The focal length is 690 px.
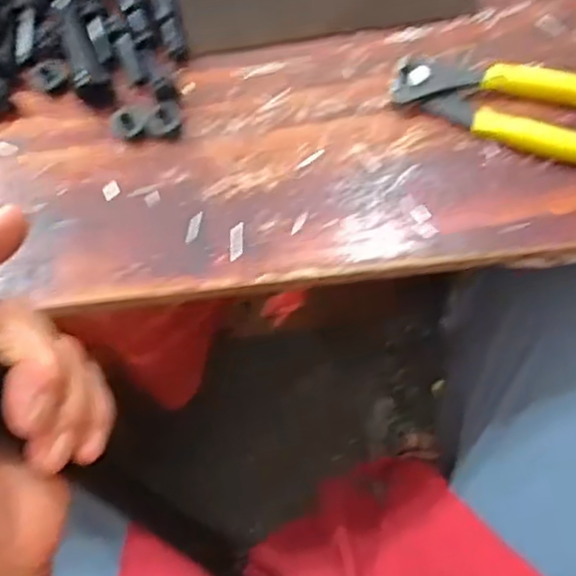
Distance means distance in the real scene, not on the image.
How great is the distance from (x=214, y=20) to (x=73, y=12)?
0.081 meters

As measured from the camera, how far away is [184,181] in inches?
15.65

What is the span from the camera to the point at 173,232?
1.265 feet

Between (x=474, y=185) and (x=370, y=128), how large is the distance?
68mm

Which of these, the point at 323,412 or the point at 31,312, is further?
the point at 323,412

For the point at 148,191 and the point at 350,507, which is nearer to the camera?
the point at 148,191

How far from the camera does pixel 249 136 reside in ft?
1.324

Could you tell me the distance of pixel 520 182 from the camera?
38.4 cm

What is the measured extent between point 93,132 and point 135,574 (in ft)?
1.078

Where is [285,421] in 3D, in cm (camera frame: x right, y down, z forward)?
(-0.3, 21.1, 108.0)

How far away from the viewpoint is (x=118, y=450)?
100.3 cm

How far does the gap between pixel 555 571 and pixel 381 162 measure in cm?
28.2

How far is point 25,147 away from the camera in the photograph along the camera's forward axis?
419mm

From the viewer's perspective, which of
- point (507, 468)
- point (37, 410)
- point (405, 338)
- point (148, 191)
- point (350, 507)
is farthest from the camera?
point (405, 338)

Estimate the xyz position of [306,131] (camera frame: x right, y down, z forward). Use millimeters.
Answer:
(12, -89, 400)

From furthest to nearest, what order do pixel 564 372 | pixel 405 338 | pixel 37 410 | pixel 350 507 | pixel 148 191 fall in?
pixel 405 338 → pixel 350 507 → pixel 564 372 → pixel 148 191 → pixel 37 410

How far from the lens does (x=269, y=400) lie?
1.079 meters

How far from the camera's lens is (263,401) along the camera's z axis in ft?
3.543

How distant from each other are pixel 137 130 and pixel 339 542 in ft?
1.173

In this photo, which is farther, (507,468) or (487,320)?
(487,320)

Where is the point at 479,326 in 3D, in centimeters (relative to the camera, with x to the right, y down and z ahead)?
(15.3, 3.1, 53.6)

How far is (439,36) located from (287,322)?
2.310 feet

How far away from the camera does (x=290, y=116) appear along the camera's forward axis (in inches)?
15.94
